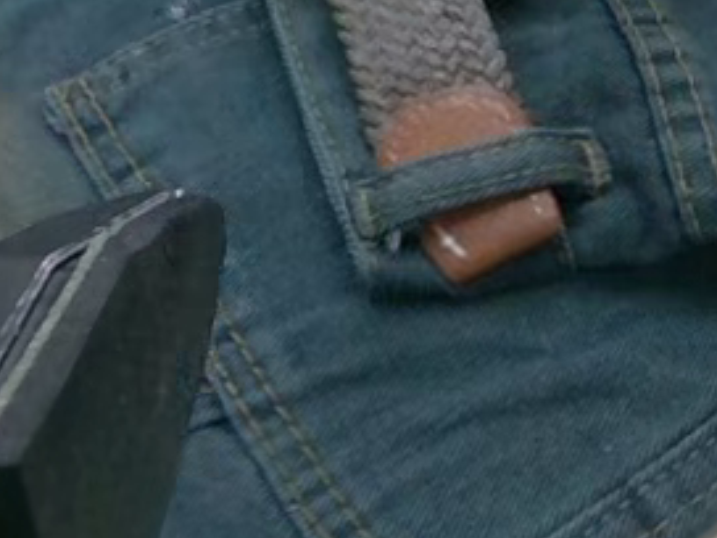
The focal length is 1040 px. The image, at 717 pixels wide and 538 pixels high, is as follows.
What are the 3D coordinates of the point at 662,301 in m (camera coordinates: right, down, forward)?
(0.068, 0.007, 0.227)

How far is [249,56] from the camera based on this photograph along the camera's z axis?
257 millimetres

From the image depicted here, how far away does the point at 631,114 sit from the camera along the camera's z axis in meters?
0.23

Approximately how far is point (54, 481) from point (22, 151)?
197 millimetres

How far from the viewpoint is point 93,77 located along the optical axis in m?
0.26

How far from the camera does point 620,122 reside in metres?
0.23

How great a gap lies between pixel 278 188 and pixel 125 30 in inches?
2.38

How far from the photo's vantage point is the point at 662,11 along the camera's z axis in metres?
0.25

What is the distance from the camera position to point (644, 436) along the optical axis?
0.704ft

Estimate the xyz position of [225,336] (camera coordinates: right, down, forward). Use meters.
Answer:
(-0.028, 0.014, 0.230)

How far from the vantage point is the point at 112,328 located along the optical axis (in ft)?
0.25

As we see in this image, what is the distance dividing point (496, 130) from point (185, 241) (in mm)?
146

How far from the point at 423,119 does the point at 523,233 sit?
3.4 centimetres

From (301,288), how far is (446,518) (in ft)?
0.19

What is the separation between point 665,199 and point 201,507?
11.7 cm

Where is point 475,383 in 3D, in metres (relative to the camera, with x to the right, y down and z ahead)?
(0.025, 0.024, 0.220)

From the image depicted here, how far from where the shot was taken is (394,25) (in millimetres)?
240

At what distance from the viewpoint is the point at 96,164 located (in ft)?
0.81
